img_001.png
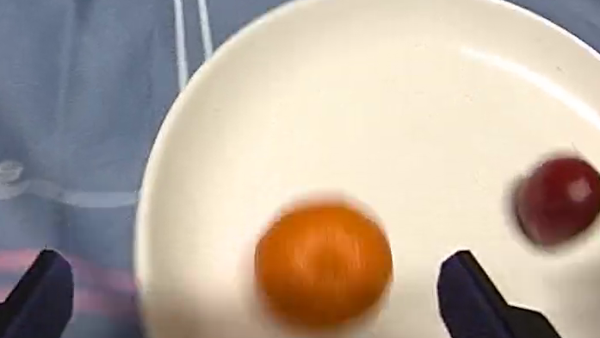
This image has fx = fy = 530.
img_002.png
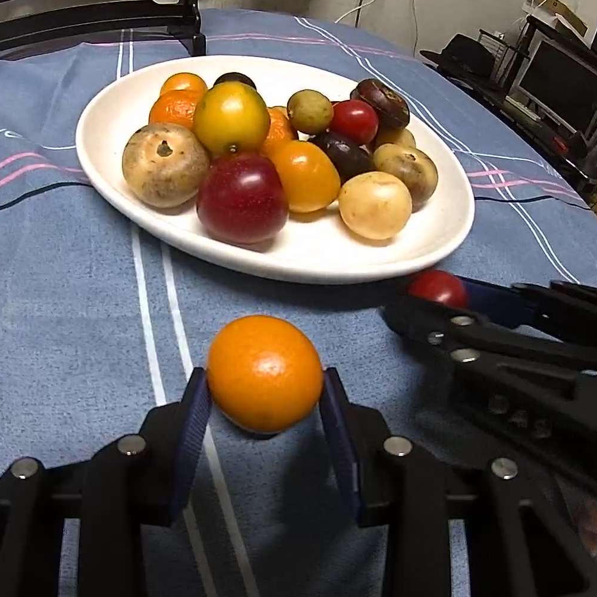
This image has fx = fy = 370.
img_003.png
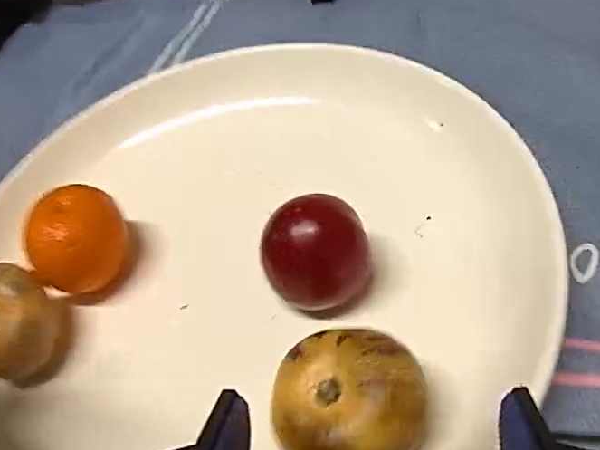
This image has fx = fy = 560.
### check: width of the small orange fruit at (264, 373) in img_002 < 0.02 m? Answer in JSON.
{"answer": false}

